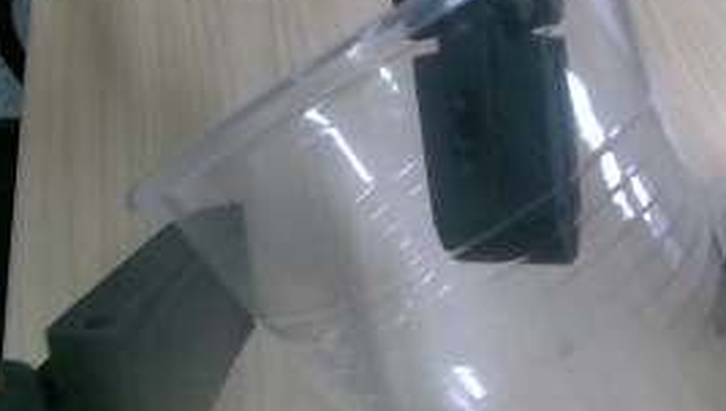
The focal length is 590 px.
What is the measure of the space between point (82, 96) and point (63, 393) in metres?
0.158

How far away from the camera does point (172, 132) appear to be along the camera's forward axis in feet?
0.665

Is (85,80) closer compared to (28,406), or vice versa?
(28,406)

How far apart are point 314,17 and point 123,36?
70mm

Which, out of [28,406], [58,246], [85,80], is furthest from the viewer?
[85,80]

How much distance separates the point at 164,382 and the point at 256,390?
0.093m

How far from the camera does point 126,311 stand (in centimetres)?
7.1

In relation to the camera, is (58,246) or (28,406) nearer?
(28,406)

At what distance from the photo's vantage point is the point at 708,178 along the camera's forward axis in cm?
22.5

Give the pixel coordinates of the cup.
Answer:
(469,322)

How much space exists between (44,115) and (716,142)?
0.832ft

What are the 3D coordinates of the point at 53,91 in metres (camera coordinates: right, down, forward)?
(-0.100, -0.038, 0.205)

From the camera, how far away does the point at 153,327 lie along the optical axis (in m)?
0.073

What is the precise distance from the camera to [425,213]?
0.283ft

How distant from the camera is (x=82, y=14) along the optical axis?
0.735ft

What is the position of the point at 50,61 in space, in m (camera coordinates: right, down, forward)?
(-0.105, -0.049, 0.212)

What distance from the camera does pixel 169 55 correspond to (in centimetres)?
21.9

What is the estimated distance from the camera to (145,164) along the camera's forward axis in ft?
0.642
